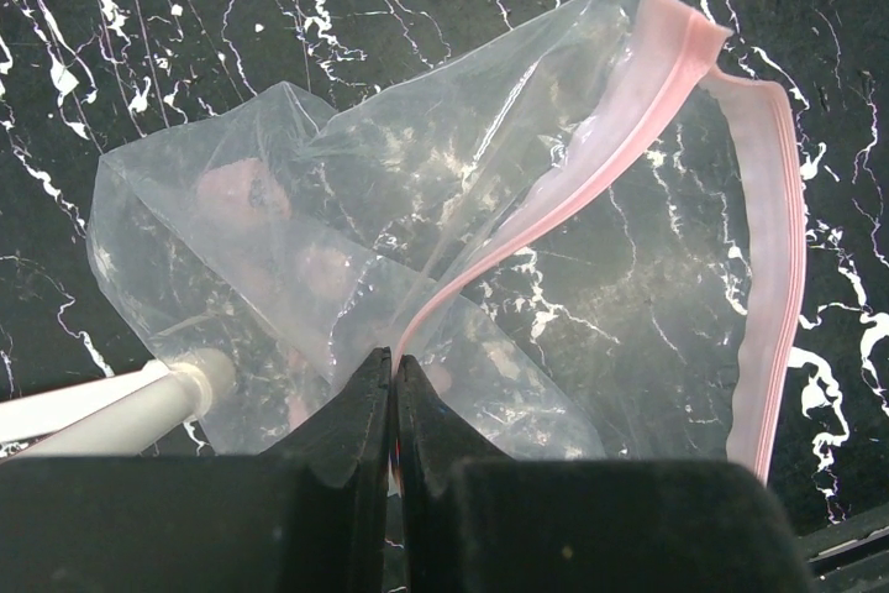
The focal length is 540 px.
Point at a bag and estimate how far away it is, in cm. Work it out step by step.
Position in the image: (313, 234)
Edge pixels: (93, 210), (804, 243)
Size in the image = √((804 - 93)² + (243 - 210)²) = 712 px
True size ≈ 41.0 cm
Distance = focal length × true size / size in the image = 540 × 41.0 / 712 = 31.1 cm
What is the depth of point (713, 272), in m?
0.299
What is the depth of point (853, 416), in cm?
30.4
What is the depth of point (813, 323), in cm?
29.8
